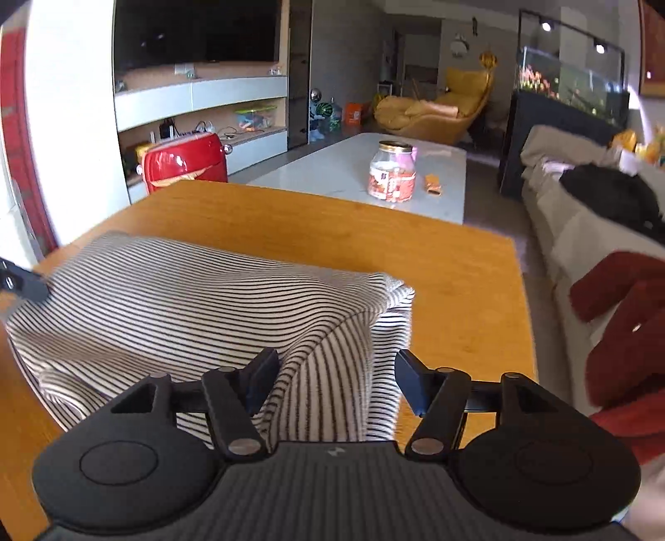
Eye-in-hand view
(1) Say the depth of the jar at (392, 172). I need it in mm. Answer in JSON.
Solution: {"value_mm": 717}
(2) In terms of distance from the camera, does the spot at pixel (430, 194) exceed the white coffee table at (345, 167)? Answer in JSON.
Solution: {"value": false}
(3) What's the distance between the jar at (392, 172) and the spot at pixel (547, 200), in mm? Answer in JSON.
Solution: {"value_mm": 1000}
